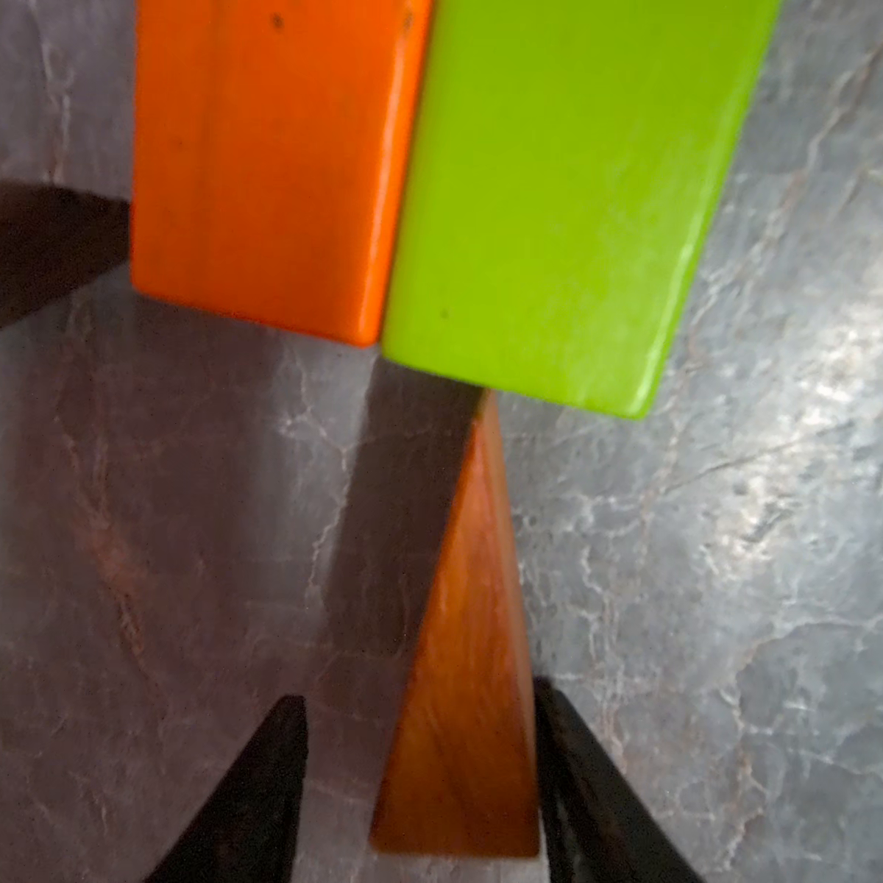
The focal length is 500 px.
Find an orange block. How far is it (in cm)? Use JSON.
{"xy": [276, 87], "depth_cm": 4.9}
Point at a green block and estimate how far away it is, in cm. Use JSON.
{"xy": [585, 105], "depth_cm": 4.5}
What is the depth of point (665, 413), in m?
0.079
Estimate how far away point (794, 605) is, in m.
0.083
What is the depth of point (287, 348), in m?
0.088
